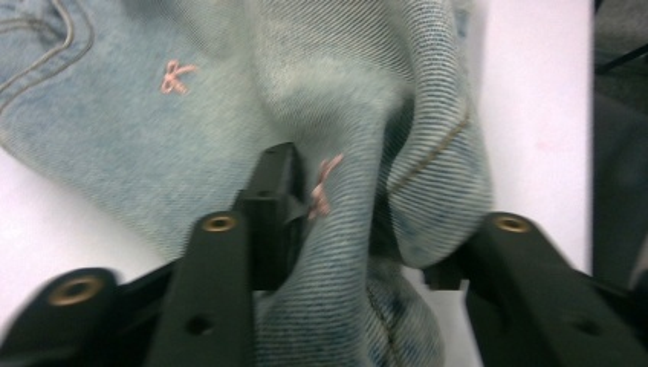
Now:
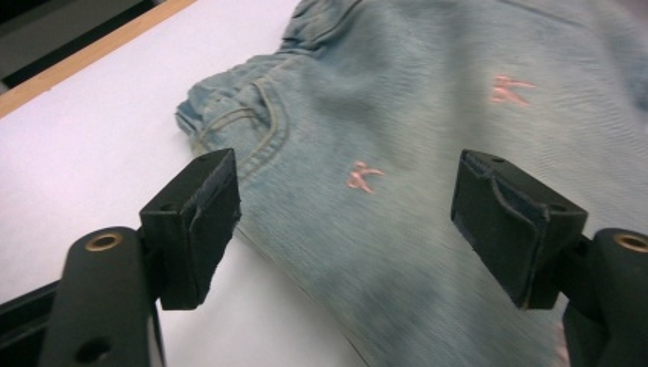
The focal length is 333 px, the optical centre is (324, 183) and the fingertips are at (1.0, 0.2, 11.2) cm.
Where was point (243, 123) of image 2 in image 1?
[23, 34]
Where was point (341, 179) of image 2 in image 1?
[154, 86]
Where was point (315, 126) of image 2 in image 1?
[128, 34]
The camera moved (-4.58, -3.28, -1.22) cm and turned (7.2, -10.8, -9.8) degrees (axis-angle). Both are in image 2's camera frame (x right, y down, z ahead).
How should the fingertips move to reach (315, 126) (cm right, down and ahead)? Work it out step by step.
In image 1: (128, 34)
Lens distortion: small
With the camera's turn undone = (128, 34) rotated by (-7.2, 10.8, 9.8) degrees = (232, 69)
Shift in x = 232 − 315 = -83 px
Pixels from centre = 232 − 324 = -92 px
Depth = (focal length × move right − pixels from centre × move ahead) ÷ shift = (333 × (-4.58) − (-92) × (-1.22)) ÷ (-83) = (-1525.14 − 112.24) ÷ (-83) = -1637.38 ÷ (-83) = 19.7 cm
Right of the camera = (x − centre x) × depth ÷ focal length = (315 − 324) × 19.7 ÷ 333 = -0.5 cm
Down from the camera = (y − centre y) × depth ÷ focal length = (126 − 183) × 19.7 ÷ 333 = -3.4 cm
Offset = (right, down, depth) − fingertips = (-0.5, -3.4, 19.7) − (1.0, 0.2, 11.2) = (-1.5, -3.6, 8.5) cm
Would closing now pinch that exact spot? no
